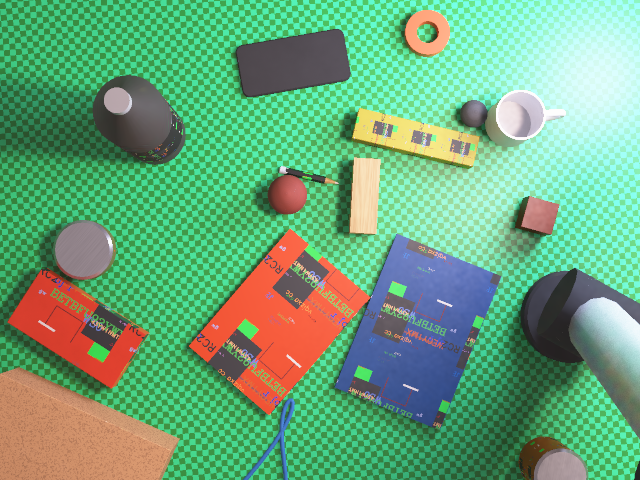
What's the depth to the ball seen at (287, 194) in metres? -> approximately 1.46 metres
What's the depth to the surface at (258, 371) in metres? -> approximately 1.50 metres
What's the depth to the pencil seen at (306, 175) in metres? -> approximately 1.51 metres
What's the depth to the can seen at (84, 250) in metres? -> approximately 1.48 metres
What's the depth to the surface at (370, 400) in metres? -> approximately 1.50 metres
